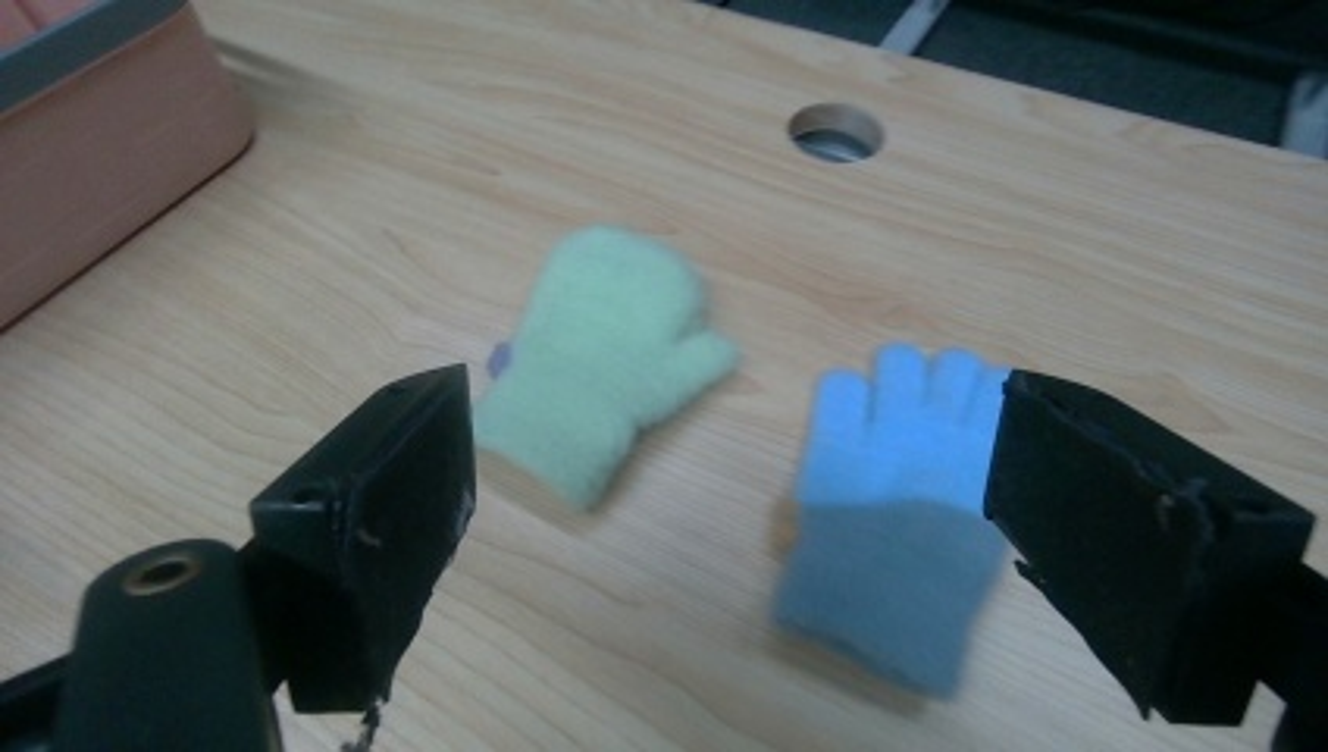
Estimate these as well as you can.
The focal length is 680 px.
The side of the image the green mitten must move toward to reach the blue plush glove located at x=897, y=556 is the right.
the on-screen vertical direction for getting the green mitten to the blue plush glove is down
